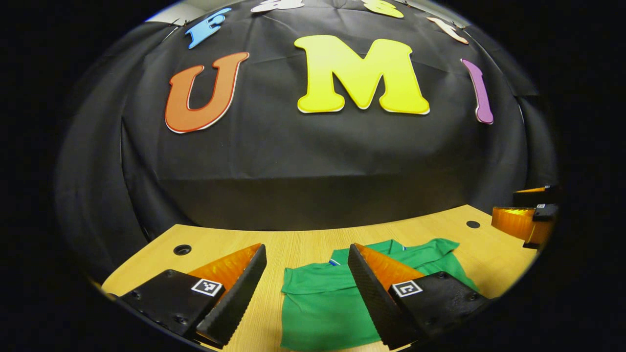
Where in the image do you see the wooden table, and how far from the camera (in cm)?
(220, 240), 32.9 cm

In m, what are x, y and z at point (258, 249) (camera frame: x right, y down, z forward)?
(-0.048, 0.072, 0.121)

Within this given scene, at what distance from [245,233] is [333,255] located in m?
0.240

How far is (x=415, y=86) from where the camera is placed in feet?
0.978

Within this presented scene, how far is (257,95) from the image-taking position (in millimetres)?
292

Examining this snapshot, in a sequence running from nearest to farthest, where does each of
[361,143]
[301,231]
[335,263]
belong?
[335,263] → [361,143] → [301,231]

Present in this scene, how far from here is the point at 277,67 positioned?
0.279 meters

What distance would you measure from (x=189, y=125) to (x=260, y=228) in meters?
0.363

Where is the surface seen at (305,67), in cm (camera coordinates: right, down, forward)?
(-1.6, -30.0, 28.7)

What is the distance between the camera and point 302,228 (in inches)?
15.10

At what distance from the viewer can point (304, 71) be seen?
0.289m

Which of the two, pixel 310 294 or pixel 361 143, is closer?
pixel 310 294

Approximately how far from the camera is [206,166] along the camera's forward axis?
1.015 feet

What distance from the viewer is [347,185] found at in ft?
1.139

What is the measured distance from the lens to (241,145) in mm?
309

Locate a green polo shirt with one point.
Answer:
(323, 302)

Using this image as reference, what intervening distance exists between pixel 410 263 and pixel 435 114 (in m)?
0.459

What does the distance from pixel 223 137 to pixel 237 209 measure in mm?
198

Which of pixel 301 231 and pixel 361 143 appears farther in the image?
pixel 301 231
